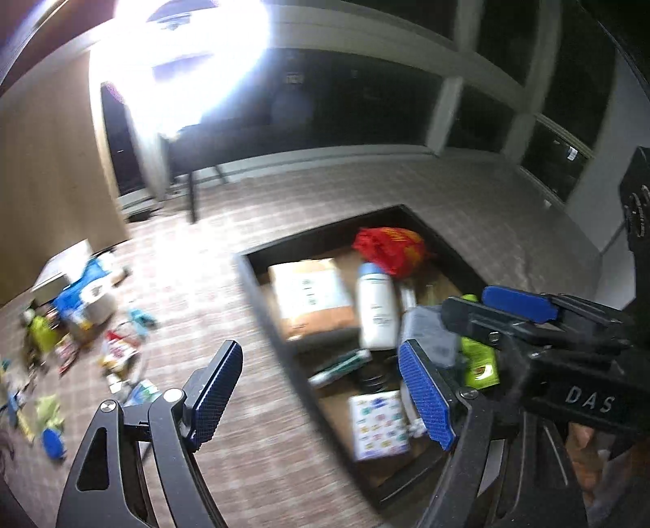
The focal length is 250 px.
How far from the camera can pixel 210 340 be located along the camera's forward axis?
28.6 cm

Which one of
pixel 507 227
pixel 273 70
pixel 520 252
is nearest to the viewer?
pixel 273 70

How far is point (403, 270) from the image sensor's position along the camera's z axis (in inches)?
13.31

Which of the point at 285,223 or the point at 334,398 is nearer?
the point at 334,398

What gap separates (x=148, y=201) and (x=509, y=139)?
1.575 m

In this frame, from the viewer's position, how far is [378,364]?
0.915 feet

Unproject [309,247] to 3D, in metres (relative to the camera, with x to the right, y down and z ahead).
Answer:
(-0.018, -0.044, 0.366)

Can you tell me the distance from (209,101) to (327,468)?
556mm

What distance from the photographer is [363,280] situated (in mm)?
331

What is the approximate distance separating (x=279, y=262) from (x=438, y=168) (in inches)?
24.85

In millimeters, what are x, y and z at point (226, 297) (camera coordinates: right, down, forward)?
(-131, 29, 328)

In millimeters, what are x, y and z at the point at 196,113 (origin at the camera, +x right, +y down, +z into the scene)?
(-217, -283, 324)

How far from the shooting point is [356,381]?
0.269 m

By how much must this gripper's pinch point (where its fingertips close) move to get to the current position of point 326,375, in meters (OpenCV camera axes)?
(0.005, 0.073, 0.127)

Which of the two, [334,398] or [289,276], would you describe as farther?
[289,276]

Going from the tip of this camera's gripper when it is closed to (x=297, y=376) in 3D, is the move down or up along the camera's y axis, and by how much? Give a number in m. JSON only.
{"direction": "down", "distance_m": 0.062}

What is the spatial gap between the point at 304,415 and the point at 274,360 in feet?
0.244

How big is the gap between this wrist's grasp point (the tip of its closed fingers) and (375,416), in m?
0.149

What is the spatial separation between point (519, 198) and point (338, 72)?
758 mm

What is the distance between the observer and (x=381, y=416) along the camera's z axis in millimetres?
220

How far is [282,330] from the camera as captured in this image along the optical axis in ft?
0.874

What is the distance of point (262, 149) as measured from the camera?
55.0 cm

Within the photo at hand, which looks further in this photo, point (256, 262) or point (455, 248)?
point (455, 248)

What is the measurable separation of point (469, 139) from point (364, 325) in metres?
1.004

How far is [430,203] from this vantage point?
0.531 m

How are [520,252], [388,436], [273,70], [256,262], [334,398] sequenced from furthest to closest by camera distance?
[520,252] → [273,70] → [256,262] → [334,398] → [388,436]

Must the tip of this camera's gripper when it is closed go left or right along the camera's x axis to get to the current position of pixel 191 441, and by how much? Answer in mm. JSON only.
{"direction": "left", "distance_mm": 40}
